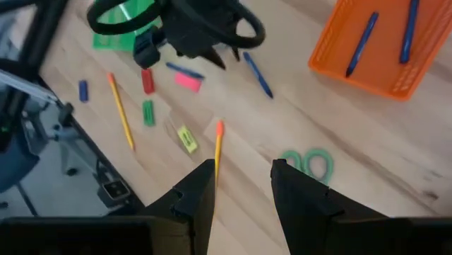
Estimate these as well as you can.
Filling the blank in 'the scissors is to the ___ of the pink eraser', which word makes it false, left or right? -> Left
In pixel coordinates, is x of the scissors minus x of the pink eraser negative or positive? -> Positive
